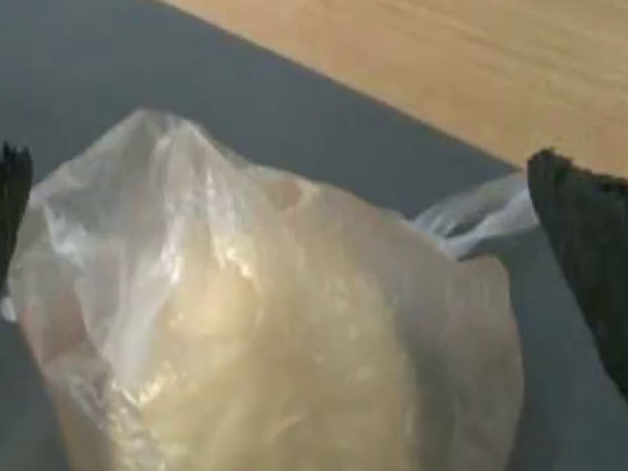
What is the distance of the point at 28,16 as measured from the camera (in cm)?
27.9

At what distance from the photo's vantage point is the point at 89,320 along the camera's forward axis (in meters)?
0.131

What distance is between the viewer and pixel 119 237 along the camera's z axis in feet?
0.446

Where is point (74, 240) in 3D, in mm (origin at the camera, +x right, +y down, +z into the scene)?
(-56, 1, 138)

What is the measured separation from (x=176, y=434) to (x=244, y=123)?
0.136 metres

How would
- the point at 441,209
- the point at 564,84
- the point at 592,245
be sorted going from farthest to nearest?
the point at 564,84 > the point at 441,209 > the point at 592,245

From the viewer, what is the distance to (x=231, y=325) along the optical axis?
0.123 metres

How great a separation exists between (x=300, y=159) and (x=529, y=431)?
10.3 centimetres

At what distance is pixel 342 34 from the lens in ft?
0.907

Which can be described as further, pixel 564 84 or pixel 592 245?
pixel 564 84

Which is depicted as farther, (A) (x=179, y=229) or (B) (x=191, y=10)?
(B) (x=191, y=10)

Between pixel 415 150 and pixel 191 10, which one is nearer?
pixel 415 150

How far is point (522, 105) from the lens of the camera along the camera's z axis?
25.3 centimetres

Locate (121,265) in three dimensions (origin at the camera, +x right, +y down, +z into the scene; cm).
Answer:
(-4.3, 0.5, 13.3)

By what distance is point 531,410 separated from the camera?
0.597 feet

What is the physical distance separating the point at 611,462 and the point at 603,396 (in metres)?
0.015

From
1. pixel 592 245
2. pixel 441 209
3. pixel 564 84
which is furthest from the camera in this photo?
pixel 564 84

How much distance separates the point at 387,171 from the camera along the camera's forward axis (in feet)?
0.752

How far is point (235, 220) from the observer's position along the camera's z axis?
130mm

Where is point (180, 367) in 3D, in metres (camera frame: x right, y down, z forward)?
(-0.027, 0.020, 0.123)

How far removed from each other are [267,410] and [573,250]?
6.2 cm

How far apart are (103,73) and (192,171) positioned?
0.469ft

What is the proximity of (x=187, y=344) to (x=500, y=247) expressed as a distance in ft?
0.407
